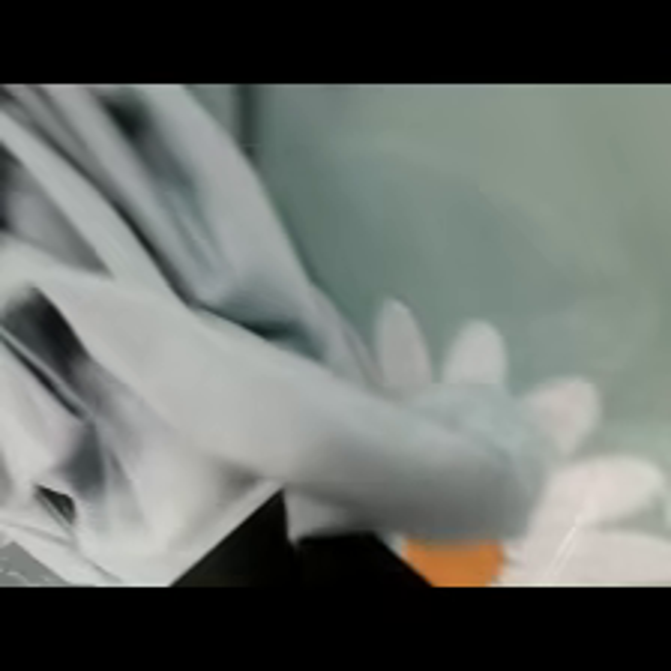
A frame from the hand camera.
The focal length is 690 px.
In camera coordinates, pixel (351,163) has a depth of 16 cm.
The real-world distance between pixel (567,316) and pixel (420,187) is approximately 4 cm.
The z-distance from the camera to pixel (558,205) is 13 cm.
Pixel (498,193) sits 14 cm from the camera.
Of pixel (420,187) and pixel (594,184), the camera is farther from pixel (420,187).
